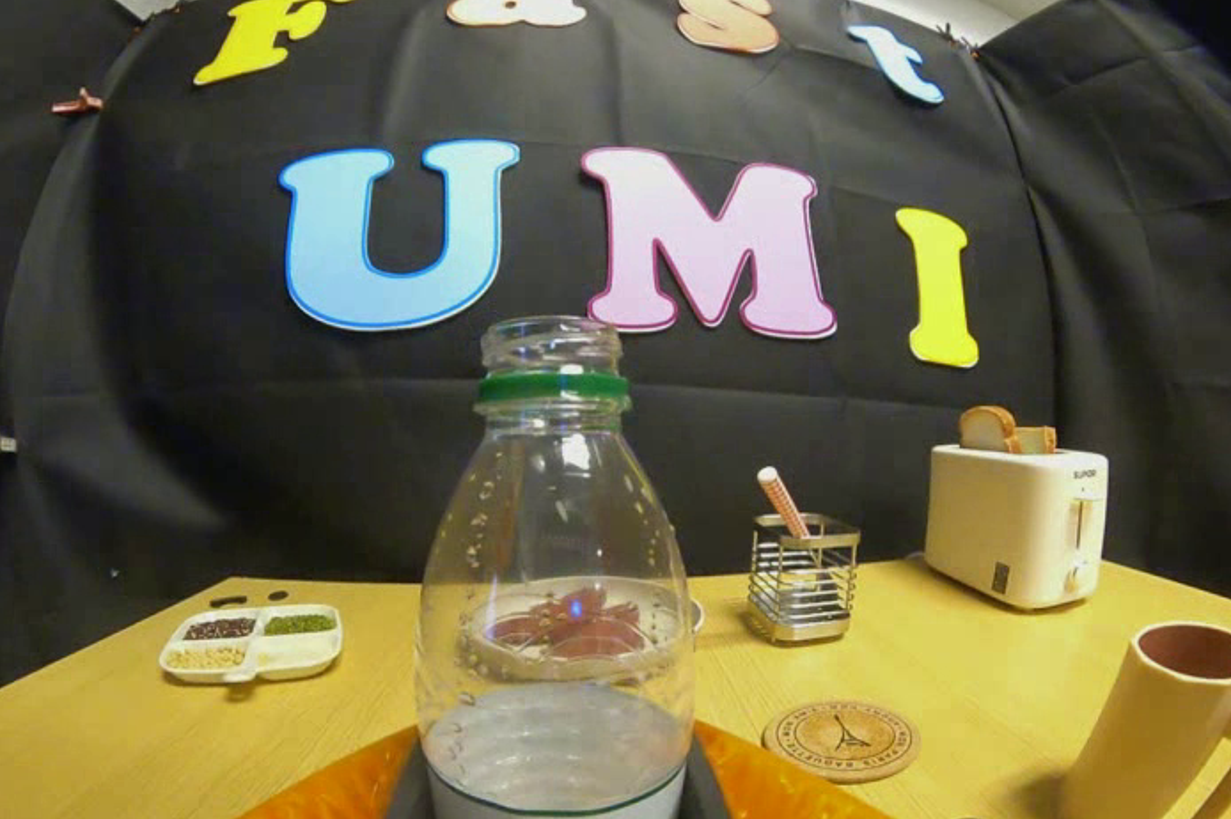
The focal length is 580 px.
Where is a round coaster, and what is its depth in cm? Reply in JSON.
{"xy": [841, 736], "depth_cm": 26.3}
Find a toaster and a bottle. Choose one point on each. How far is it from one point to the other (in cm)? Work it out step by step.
Toaster: pixel (1015, 509), depth ≈ 43.0 cm
Bottle: pixel (557, 621), depth ≈ 10.1 cm
Difference in the image plane ≈ 41.8 cm
Depth difference = 43.0 - 10.1 = 32.9 cm
Distance = √(difference in the image plane² + depth difference²) = √(41.8² + 32.9²) = 53.2 cm
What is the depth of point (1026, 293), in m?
0.770
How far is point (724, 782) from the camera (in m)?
0.106
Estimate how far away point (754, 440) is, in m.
0.715
